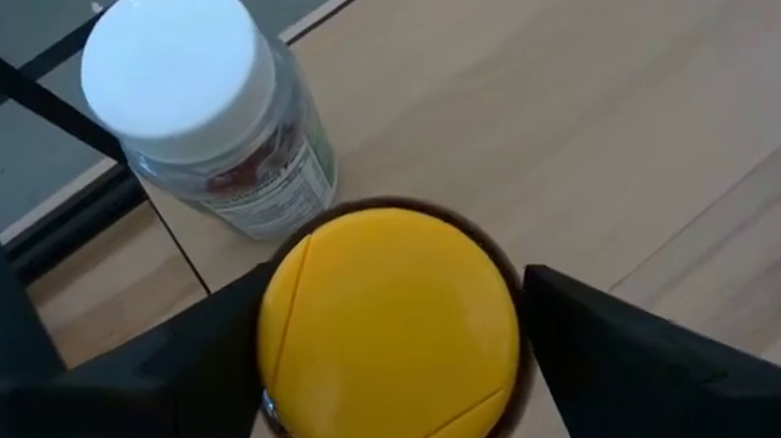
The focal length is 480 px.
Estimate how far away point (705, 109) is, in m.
0.225
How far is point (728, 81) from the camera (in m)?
0.228
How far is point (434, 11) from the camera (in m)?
0.250
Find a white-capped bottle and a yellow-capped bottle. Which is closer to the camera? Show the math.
White-capped bottle: at (209, 87), depth ≈ 12.0 cm
Yellow-capped bottle: at (389, 335), depth ≈ 8.1 cm
Compare the depths: 8.1 < 12.0
Answer: yellow-capped bottle
